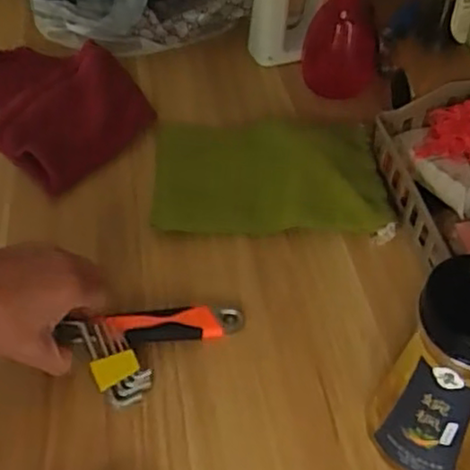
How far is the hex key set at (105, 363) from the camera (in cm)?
53.4
